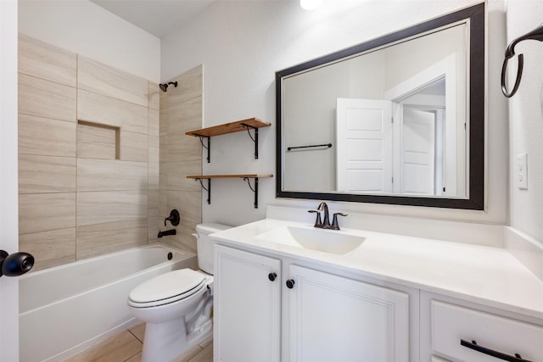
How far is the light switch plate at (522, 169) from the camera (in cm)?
73.2
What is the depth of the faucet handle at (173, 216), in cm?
217.0
